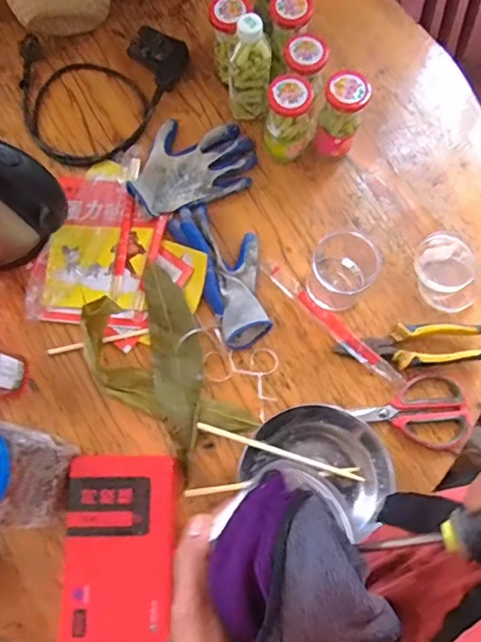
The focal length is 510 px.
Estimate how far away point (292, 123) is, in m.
0.682
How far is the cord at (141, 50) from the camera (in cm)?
77.9
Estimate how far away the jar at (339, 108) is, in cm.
71.4
